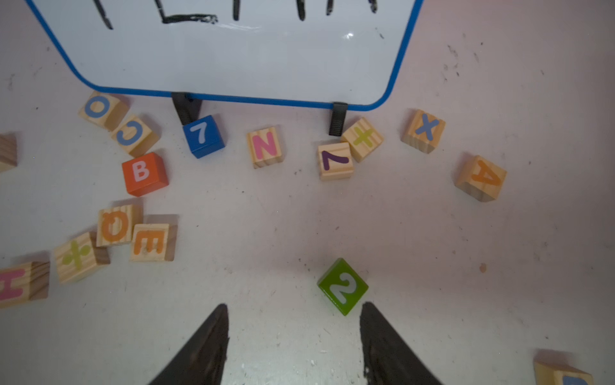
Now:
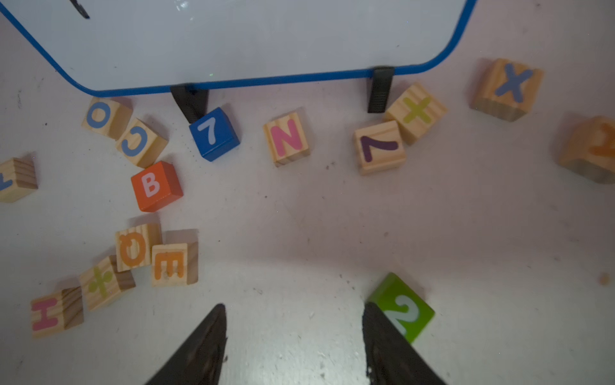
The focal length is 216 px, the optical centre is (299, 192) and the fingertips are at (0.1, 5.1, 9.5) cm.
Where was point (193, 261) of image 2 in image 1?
[172, 241]
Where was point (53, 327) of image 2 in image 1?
[16, 298]
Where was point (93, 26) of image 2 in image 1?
[114, 35]
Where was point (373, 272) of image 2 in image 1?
[325, 257]
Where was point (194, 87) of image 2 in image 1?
[192, 96]
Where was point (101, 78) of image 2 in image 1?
[108, 76]
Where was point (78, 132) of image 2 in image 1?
[72, 119]
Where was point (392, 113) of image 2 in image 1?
[346, 137]
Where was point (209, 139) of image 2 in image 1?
[199, 139]
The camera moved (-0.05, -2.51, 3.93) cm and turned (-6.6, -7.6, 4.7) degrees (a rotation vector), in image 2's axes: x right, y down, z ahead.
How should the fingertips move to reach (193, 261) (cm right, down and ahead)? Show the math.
Match in image 1: (172, 241)
Lens distortion: small
With the camera's turn undone = (172, 241) rotated by (6.6, 7.6, -4.7) degrees = (213, 221)
Parallax in y = 221 − 261 = -40 px
Pixels from centre = 221 − 192 = 29 px
Depth = (focal length × move down − pixels from centre × move ahead) ÷ parallax = (216 × (-2.51) − 29 × 3.93) ÷ (-40) = (-542.16 − 113.97) ÷ (-40) = -656.13 ÷ (-40) = 16.4 cm
Right of the camera ≈ -8.1 cm
Down from the camera ≈ 4.9 cm
From the fingertips = (right, down, depth) − fingertips = (-8.1, 4.9, 16.4) − (0.1, 5.1, 9.5) = (-8.2, -0.2, 6.9) cm
Between the fingers? no
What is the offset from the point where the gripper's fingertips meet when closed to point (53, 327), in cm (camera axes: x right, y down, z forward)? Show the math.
Match in image 1: (16, 298)
Lens distortion: small
With the camera's turn undone = (16, 298) rotated by (6.6, 7.6, -4.7) degrees = (100, 274)
Parallax in y = 274 − 327 = -53 px
Pixels from centre = 274 − 192 = 82 px
Depth = (focal length × move down − pixels from centre × move ahead) ÷ parallax = (216 × (-2.51) − 82 × 3.93) ÷ (-53) = (-542.16 − 322.26) ÷ (-53) = -864.42 ÷ (-53) = 16.3 cm
Right of the camera ≈ -18.7 cm
Down from the camera ≈ 9.6 cm
From the fingertips = (right, down, depth) − fingertips = (-18.7, 9.6, 16.3) − (0.1, 5.1, 9.5) = (-18.8, 4.5, 6.8) cm
Between the fingers? no
